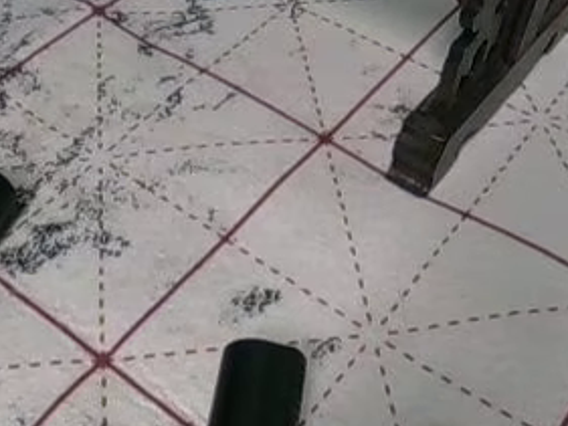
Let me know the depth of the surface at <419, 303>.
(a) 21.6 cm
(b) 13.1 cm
(a)
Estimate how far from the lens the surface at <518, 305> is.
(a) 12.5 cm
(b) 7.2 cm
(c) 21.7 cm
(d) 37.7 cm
(c)
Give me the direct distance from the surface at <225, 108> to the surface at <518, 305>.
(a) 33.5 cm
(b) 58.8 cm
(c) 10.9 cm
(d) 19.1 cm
(c)
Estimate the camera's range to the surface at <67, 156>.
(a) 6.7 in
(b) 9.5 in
(b)
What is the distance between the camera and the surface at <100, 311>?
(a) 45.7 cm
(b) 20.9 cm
(b)
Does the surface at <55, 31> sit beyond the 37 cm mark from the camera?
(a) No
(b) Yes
(a)
